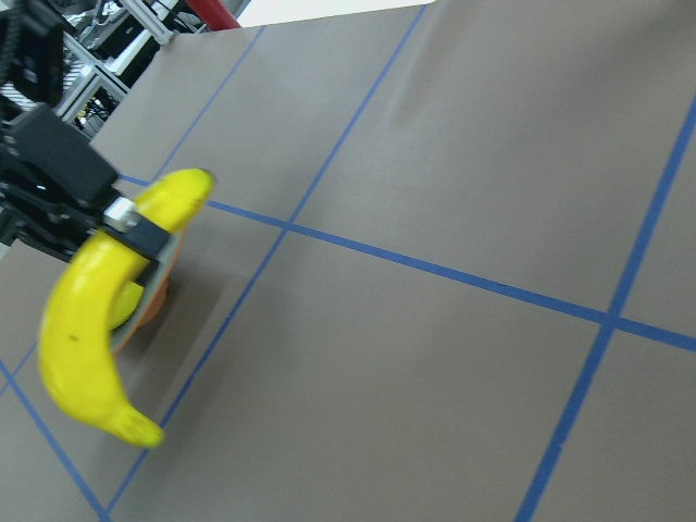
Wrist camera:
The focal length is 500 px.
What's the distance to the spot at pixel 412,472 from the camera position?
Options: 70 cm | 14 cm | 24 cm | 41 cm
41 cm
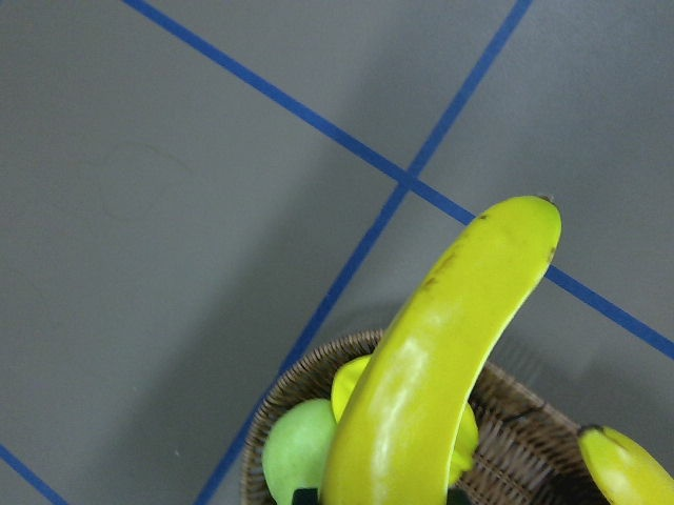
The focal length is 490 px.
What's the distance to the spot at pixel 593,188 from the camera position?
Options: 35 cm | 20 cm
35 cm
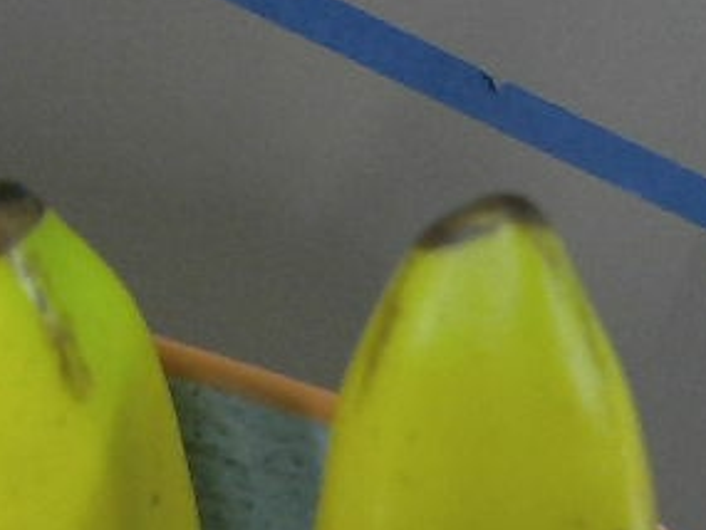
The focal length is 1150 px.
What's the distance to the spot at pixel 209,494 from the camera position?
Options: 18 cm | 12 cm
18 cm
